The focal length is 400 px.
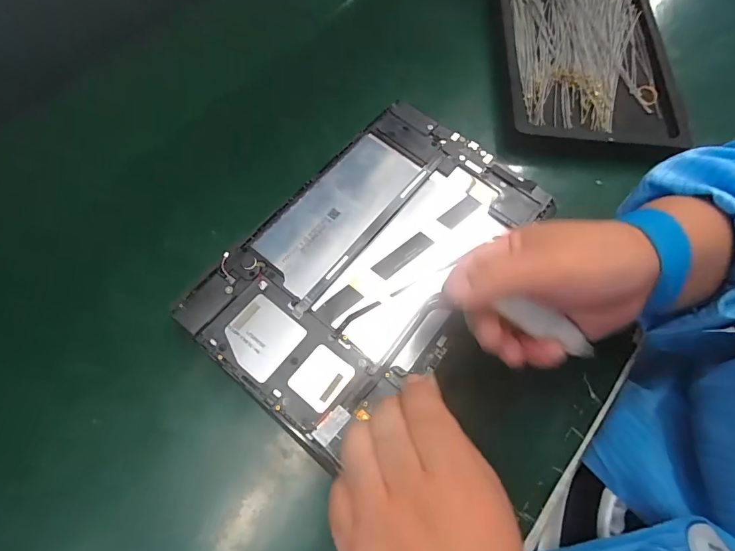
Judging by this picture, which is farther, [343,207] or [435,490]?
[343,207]

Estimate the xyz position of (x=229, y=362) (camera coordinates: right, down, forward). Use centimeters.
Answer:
(-8.3, 5.2, 24.4)

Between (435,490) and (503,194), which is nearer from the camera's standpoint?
(435,490)

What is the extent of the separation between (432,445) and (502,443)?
0.117 metres

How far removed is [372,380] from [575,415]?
0.473ft

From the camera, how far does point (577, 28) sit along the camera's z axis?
38.8 centimetres

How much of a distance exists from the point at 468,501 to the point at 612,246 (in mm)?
137

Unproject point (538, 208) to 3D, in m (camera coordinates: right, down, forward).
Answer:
(0.127, -0.050, 0.301)

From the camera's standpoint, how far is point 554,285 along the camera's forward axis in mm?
197

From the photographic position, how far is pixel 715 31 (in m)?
0.427

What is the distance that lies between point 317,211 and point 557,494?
0.790 feet

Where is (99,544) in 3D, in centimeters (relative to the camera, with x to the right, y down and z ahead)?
(-15.4, 15.4, 23.2)

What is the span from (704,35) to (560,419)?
17.23 inches

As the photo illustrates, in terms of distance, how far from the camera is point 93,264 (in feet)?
0.966

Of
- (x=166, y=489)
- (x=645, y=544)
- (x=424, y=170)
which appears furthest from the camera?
(x=424, y=170)

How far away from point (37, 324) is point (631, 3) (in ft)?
1.965

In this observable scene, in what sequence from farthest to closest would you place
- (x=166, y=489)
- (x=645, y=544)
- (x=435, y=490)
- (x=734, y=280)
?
(x=166, y=489) > (x=734, y=280) > (x=645, y=544) > (x=435, y=490)

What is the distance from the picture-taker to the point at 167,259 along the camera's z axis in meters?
0.298

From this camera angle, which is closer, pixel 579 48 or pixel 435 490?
pixel 435 490

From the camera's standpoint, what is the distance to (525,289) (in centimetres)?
19.8

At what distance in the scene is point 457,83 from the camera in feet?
1.225

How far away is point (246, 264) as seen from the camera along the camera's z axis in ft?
0.871

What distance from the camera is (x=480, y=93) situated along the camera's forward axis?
0.367 metres
